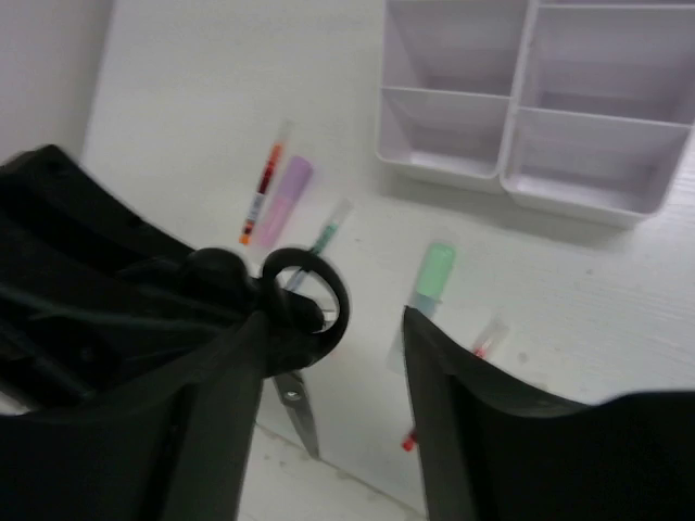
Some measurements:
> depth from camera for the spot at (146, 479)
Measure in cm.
6.3 centimetres
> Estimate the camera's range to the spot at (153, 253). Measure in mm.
161 millimetres
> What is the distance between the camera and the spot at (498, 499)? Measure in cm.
6.3 centimetres
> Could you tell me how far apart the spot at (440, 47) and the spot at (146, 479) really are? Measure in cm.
32.9 centimetres
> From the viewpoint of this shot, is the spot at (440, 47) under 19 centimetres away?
No
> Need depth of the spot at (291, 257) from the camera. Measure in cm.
16.5 centimetres
